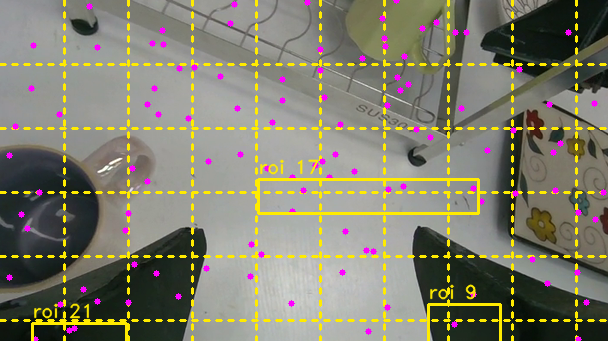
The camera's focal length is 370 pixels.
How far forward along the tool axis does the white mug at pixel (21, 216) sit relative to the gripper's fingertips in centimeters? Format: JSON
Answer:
{"value_cm": 8.8}
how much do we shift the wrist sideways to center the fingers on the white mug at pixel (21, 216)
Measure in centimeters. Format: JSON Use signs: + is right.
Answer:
{"right_cm": -22.8}
